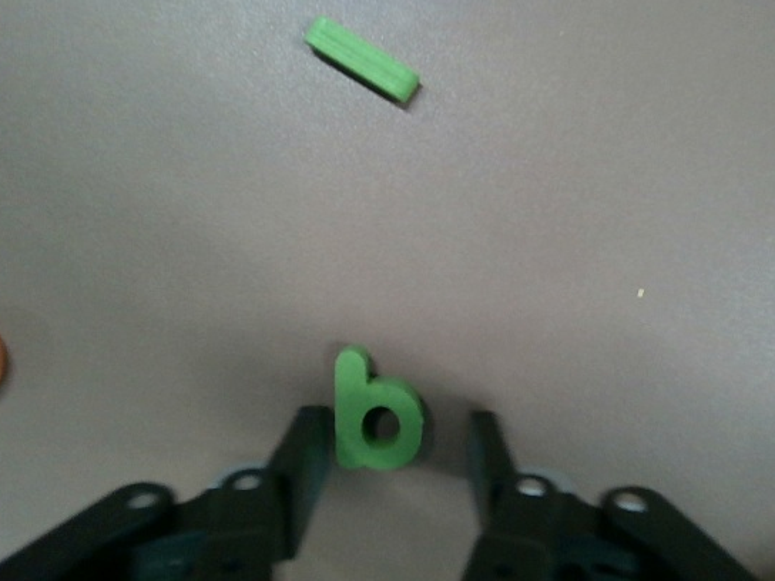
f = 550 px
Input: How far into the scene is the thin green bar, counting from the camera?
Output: 147 mm
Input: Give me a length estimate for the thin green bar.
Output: 33 mm
